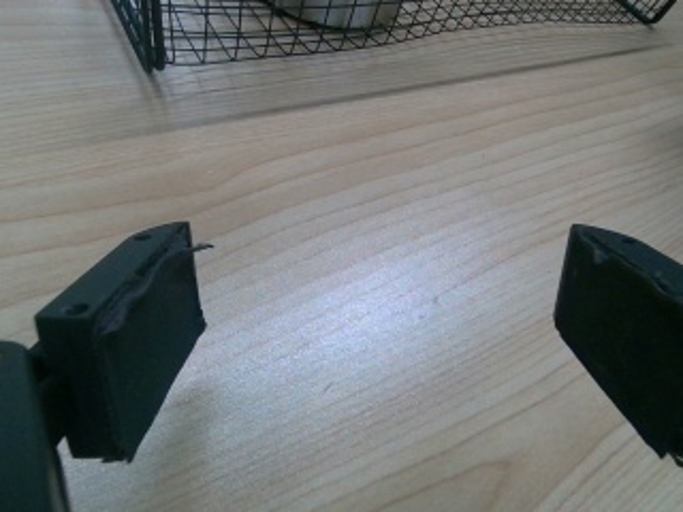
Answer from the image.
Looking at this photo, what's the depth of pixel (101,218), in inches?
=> around 5.9 inches
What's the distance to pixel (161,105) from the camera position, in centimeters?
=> around 18.3 centimeters
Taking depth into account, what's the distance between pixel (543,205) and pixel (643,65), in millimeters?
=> around 184 millimeters
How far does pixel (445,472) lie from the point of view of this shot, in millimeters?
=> around 131 millimeters
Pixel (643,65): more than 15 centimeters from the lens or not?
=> yes
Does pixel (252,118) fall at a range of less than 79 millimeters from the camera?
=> no
